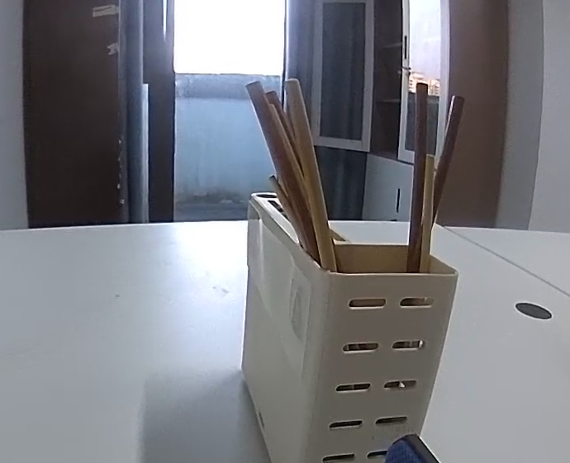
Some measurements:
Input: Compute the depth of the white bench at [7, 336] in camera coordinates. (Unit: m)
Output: ~0.47 m
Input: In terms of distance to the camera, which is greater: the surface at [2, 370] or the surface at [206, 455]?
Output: The surface at [2, 370]
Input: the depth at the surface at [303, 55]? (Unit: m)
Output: ~3.13 m
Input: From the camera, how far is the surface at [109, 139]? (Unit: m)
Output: ~2.12 m
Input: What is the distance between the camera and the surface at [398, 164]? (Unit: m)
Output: ~2.73 m
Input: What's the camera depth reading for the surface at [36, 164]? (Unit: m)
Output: ~2.06 m
